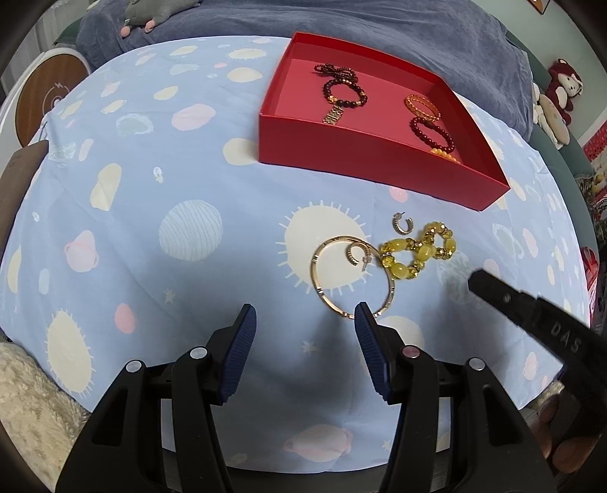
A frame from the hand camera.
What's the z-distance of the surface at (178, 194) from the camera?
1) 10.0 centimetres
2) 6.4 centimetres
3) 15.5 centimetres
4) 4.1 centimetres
3
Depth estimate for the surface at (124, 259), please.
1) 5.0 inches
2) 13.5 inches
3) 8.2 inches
1
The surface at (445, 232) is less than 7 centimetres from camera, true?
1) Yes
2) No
2
